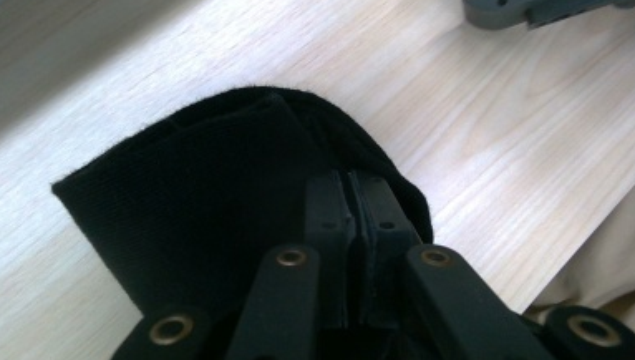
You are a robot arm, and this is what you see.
Is point [403, 128] further back in the scene than point [58, 286]?
a: No
b: Yes

b

Could you figure out which of point [151, 251] and point [453, 29] is farther away?
a: point [151, 251]
b: point [453, 29]

b

What's the distance from my viewpoint to point [261, 228]?
a: 26.5 centimetres
b: 9.5 centimetres
c: 18.8 centimetres
d: 13.3 centimetres

b

Measure how far point [151, 251] and point [403, 128] are from each other.
a: 3.7 centimetres
b: 6.0 centimetres
c: 9.7 centimetres

c

